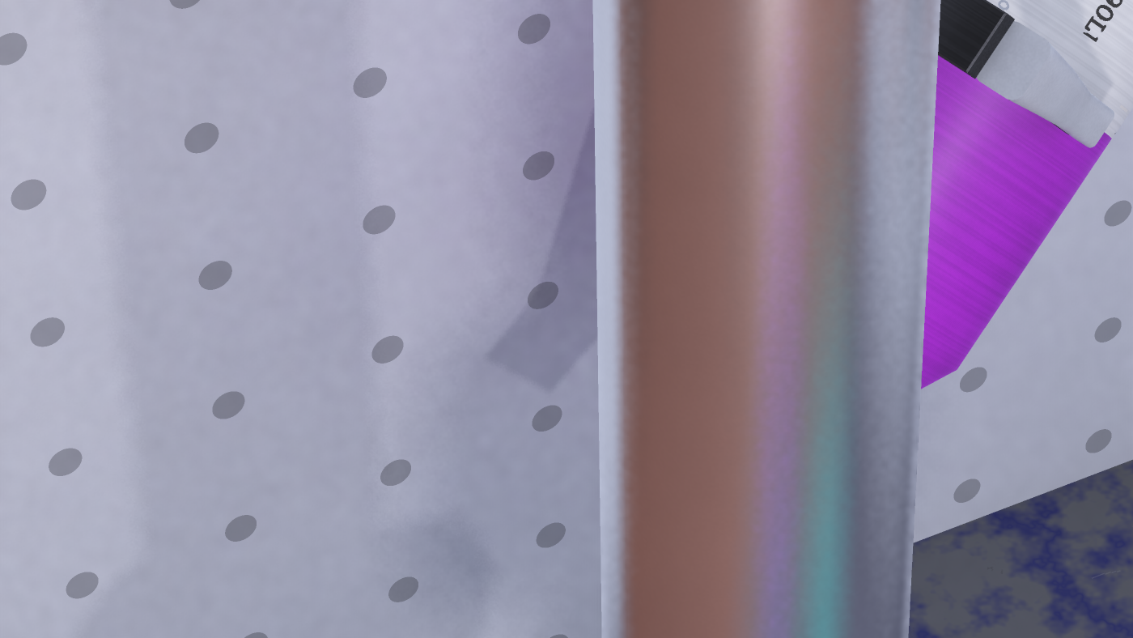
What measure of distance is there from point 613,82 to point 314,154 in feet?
1.36

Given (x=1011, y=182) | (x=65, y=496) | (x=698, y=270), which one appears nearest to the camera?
(x=698, y=270)

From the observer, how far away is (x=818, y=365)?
0.88 metres

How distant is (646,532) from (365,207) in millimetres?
376

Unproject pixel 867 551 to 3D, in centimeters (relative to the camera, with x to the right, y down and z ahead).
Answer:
(6.3, 4.8, 92.1)

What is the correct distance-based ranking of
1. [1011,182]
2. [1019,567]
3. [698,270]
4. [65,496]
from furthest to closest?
[1019,567]
[65,496]
[1011,182]
[698,270]

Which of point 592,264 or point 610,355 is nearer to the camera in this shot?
point 610,355

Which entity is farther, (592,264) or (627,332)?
(592,264)

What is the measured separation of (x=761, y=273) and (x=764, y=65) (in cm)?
5.1

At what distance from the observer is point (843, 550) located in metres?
0.92

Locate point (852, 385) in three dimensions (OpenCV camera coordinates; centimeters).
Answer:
(5.7, 1.3, 88.5)

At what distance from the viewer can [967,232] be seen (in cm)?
120.4

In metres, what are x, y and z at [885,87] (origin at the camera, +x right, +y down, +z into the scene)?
(0.061, -0.044, 0.839)

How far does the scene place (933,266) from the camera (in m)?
1.20

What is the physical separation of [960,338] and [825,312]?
35.9 centimetres

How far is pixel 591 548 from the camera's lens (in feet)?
4.66

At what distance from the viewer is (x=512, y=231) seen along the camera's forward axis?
4.313ft

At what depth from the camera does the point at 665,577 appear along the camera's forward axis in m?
0.92

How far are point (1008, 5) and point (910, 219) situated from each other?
13.12 inches

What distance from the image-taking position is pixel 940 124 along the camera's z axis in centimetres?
119.6

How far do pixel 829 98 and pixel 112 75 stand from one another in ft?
1.35

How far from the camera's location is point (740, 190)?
2.776 ft
